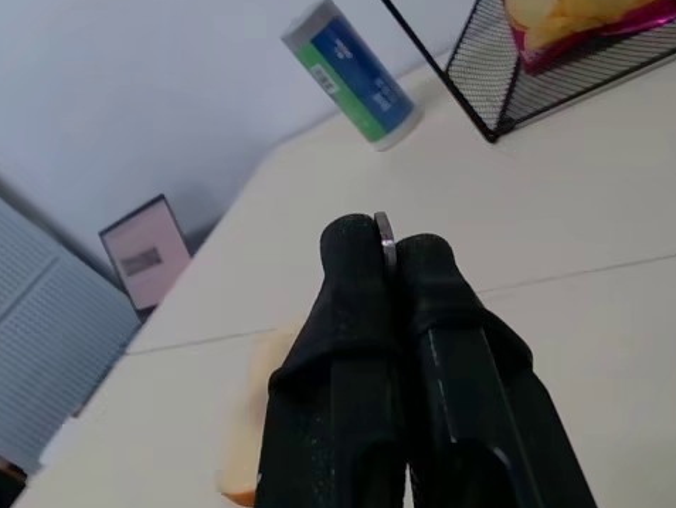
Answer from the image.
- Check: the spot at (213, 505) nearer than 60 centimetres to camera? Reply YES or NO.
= YES
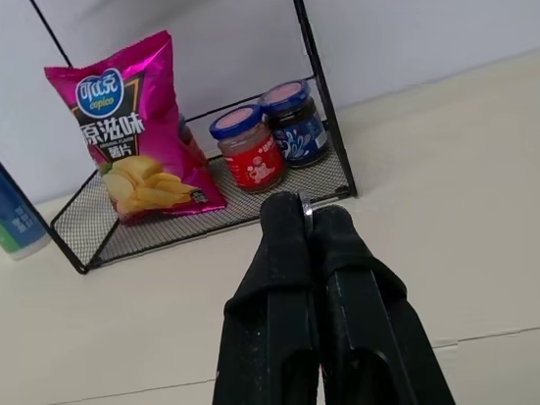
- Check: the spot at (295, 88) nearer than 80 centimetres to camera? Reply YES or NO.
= YES
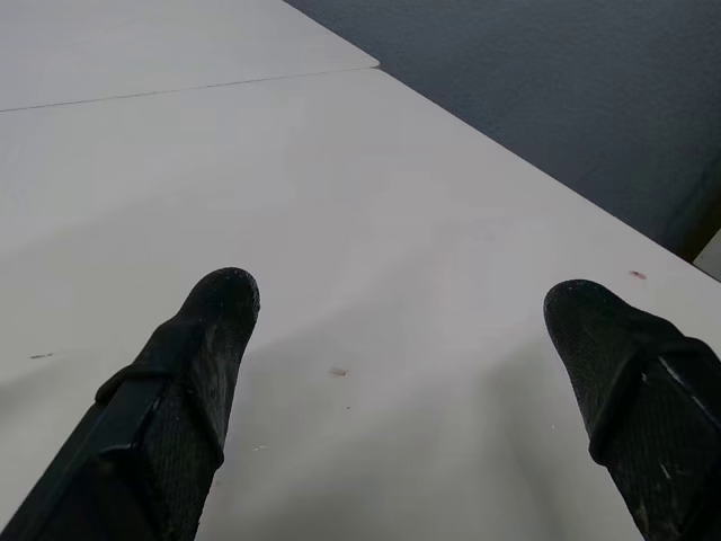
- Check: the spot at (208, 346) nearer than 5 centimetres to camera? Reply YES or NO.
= NO
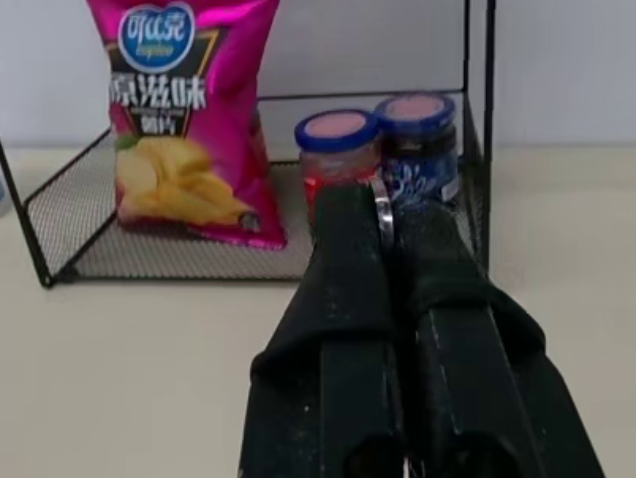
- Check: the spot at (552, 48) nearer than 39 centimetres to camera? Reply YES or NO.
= NO
